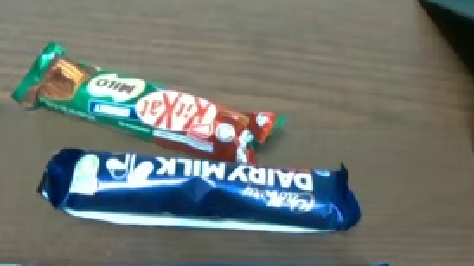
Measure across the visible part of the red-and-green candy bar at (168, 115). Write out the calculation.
Actual size ~ 12.8 cm
Edge pixels: (29, 71), (255, 143)
Apparent size = sqrt((255 - 29)**2 + (143 - 71)**2) = 237 px
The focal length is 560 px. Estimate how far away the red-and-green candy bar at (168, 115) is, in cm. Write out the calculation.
Depth = focal length * actual size / apparent size = 560 * 12.8 / 237 = 30.2 cm
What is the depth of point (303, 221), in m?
0.26
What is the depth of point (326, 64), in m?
0.37
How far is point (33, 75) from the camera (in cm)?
29.9
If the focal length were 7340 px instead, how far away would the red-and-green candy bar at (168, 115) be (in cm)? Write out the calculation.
Depth = focal length * actual size / apparent size = 7340 * 12.8 / 237 = 396.4 cm
